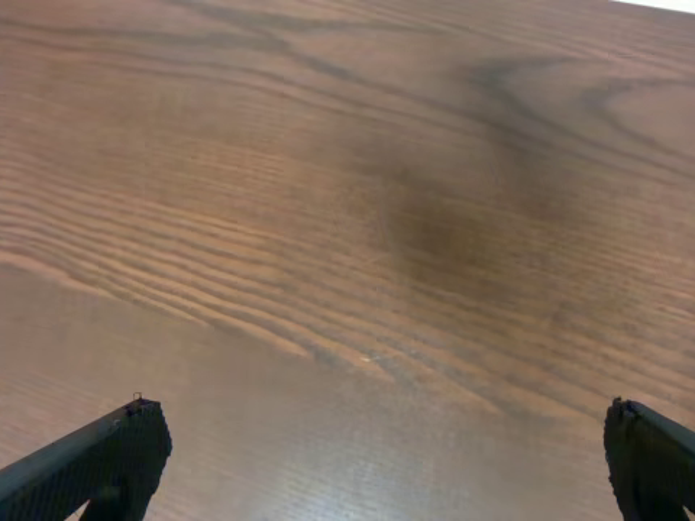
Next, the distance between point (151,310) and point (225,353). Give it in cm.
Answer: 6.7 cm
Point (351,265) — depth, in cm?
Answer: 34.2 cm
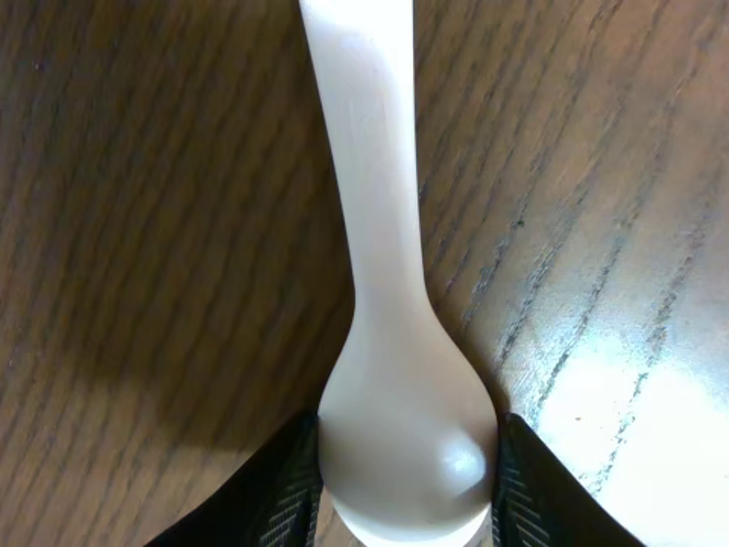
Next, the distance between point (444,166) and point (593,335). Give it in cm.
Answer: 4.1 cm
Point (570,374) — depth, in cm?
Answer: 9.0 cm
